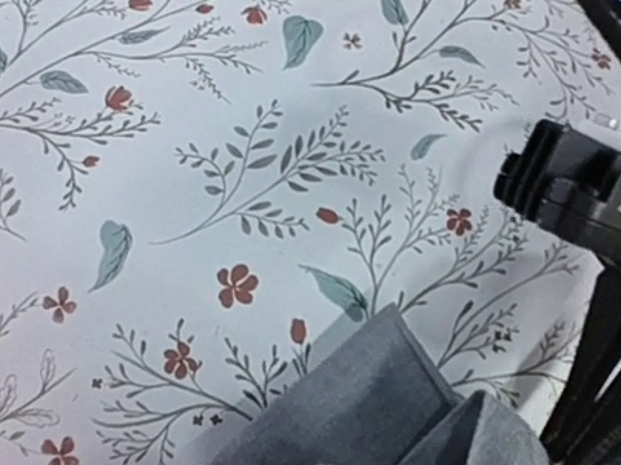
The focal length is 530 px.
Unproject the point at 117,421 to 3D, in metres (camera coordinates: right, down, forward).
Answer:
(-0.071, 0.068, 0.174)

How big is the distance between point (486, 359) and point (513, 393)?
2.1 cm

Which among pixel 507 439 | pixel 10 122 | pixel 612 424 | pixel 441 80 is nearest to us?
pixel 612 424

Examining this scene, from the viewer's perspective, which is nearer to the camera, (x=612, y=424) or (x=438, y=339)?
(x=612, y=424)

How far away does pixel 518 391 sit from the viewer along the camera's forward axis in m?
0.21

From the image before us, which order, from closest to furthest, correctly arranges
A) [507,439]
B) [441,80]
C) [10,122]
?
[507,439], [10,122], [441,80]

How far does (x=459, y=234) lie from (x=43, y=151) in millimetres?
183

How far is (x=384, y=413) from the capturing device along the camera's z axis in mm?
194

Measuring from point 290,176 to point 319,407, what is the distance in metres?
0.09

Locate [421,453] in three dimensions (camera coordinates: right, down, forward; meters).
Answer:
(0.041, 0.085, 0.187)

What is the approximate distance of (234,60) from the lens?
0.746ft

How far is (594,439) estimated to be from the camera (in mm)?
150

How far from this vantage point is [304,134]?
0.23 meters

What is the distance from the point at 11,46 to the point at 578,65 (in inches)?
12.51

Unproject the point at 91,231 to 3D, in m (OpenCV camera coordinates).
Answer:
(-0.084, 0.000, 0.191)

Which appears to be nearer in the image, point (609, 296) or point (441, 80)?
point (609, 296)

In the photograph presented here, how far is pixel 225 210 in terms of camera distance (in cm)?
20.7

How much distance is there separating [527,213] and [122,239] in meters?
0.14

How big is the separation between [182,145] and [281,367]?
0.10 m

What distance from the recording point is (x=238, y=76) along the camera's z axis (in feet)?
0.74

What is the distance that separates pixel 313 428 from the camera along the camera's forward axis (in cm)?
18.7

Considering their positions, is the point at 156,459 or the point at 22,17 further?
the point at 22,17

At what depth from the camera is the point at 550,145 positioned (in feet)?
0.36
